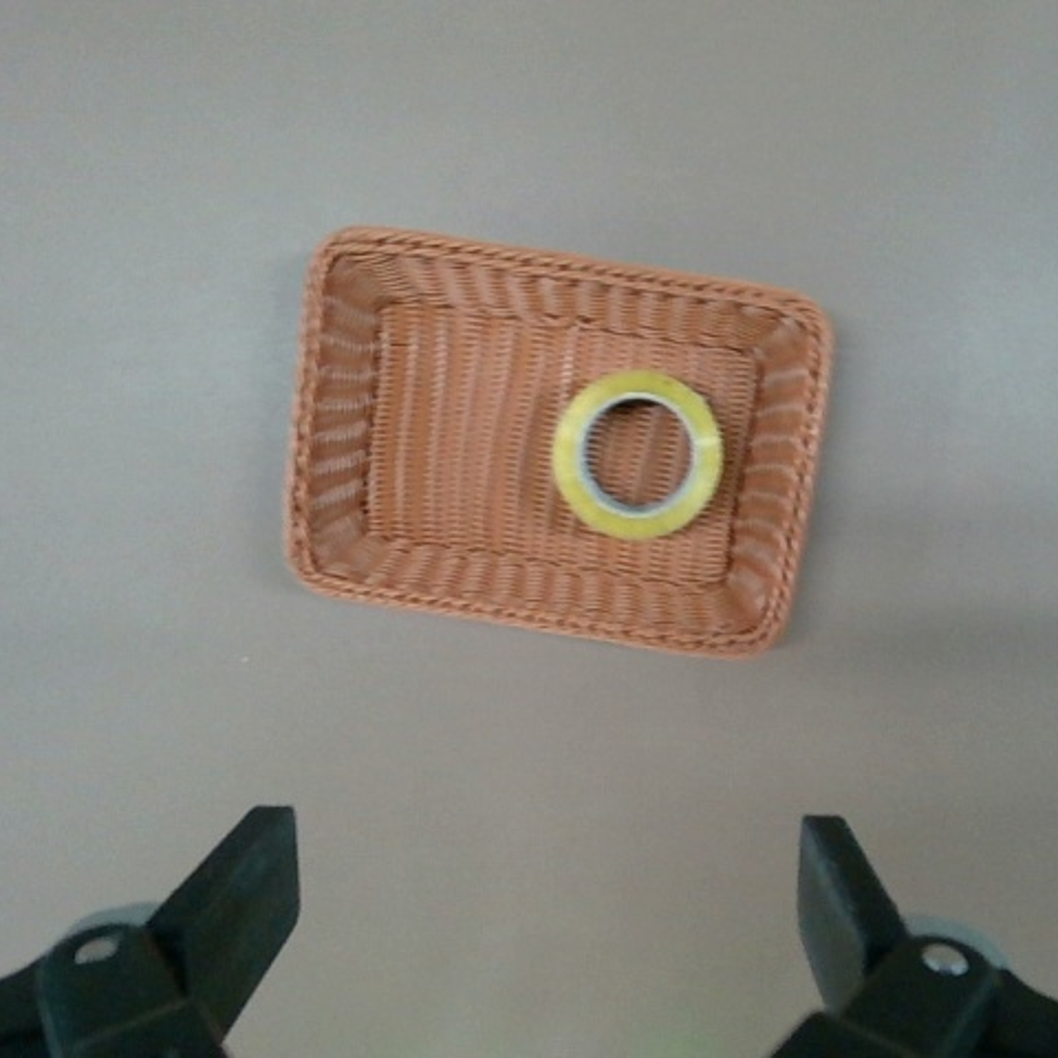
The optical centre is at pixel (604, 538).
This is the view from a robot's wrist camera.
What translation vector, in centimeters, points from the camera to the tape? Axes: x right, y up, z backward. [2.4, 1.5, -58.0]
